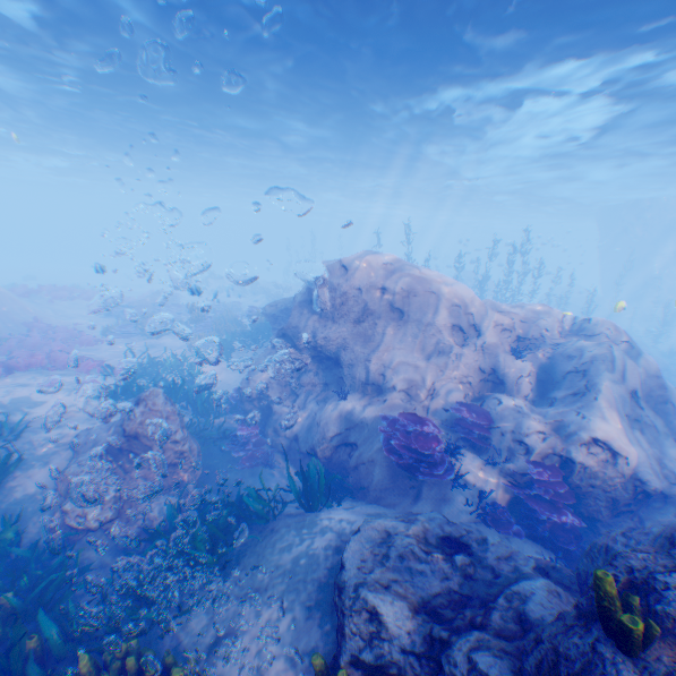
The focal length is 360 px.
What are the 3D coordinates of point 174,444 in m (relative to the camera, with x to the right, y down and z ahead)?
(-3.94, 2.58, 8.73)

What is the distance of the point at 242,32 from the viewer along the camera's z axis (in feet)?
41.9

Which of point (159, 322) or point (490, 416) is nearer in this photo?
point (490, 416)

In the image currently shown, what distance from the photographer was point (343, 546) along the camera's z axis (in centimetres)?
597

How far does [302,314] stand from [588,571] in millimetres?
9245

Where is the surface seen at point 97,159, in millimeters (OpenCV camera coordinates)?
(-23257, -17315, 35722)

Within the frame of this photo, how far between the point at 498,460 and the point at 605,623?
502 centimetres

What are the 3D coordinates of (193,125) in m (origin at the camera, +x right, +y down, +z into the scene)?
(-9.12, -13.39, 23.23)

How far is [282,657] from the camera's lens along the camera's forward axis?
458 cm

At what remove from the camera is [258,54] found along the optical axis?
14169mm

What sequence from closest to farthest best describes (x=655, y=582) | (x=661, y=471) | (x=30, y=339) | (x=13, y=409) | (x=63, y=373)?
1. (x=655, y=582)
2. (x=661, y=471)
3. (x=13, y=409)
4. (x=63, y=373)
5. (x=30, y=339)

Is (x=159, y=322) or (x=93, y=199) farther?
(x=93, y=199)

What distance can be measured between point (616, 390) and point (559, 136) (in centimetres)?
1822

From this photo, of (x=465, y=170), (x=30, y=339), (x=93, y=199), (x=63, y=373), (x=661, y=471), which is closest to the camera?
(x=661, y=471)

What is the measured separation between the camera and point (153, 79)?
55.9ft

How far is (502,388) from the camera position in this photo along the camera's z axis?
9959mm

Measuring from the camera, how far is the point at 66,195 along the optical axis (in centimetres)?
7276

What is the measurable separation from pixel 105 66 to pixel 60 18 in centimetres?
343

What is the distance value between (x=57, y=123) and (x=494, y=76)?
27.7 meters

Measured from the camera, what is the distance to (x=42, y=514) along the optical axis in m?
7.73

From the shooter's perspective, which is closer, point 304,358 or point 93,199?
point 304,358

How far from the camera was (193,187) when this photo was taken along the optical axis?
49.9 m

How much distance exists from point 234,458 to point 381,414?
474cm
